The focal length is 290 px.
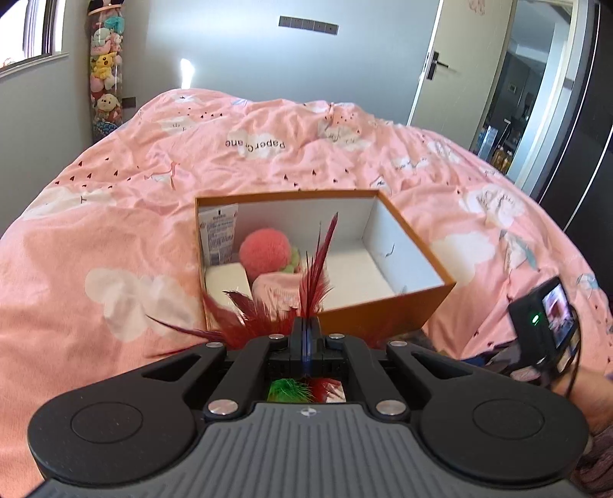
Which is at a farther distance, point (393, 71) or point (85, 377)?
point (393, 71)

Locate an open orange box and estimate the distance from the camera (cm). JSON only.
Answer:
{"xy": [387, 312], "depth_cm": 31.1}

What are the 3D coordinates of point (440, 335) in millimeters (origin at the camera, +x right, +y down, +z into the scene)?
(203, 121, 392)

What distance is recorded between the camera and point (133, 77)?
5.236 feet

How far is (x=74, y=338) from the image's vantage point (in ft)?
0.645

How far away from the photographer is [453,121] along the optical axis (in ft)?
6.945

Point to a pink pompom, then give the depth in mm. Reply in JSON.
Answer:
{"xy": [264, 253], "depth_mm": 397}

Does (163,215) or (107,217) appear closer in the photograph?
(107,217)

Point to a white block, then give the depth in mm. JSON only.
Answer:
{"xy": [226, 284], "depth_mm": 382}

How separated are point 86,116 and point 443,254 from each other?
2.399 m

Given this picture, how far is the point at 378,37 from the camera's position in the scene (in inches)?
65.54

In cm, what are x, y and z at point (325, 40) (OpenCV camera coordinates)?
(13.7, -160.0, 168.1)

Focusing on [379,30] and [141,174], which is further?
[379,30]

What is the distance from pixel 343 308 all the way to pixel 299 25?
217.3 centimetres

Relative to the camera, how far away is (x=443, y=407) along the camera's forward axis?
0.182ft

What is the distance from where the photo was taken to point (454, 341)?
0.377 meters

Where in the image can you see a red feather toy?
[316,268]

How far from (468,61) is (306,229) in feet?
7.926

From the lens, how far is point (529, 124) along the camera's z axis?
92.79 inches

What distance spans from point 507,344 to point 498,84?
282.7 centimetres

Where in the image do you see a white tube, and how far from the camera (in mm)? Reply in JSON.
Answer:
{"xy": [220, 234], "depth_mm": 383}

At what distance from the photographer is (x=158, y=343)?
26.6 cm
